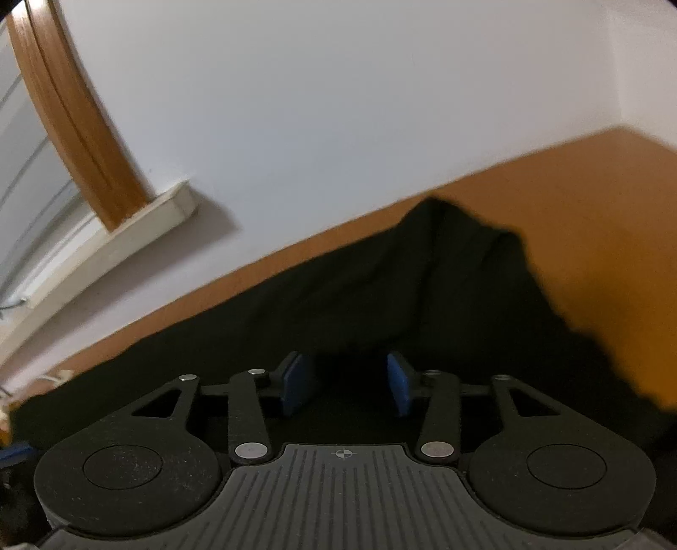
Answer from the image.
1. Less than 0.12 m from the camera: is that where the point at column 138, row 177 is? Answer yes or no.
no
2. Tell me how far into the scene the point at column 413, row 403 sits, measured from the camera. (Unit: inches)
Maybe 3.6 in.
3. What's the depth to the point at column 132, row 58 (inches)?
I'd say 7.2 in.
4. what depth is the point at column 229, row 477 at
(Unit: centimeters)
The depth is 4.9 cm.
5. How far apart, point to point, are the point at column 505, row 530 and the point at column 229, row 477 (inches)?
About 1.9 in apart.
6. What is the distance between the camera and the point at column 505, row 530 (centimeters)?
The depth is 3.4 cm.
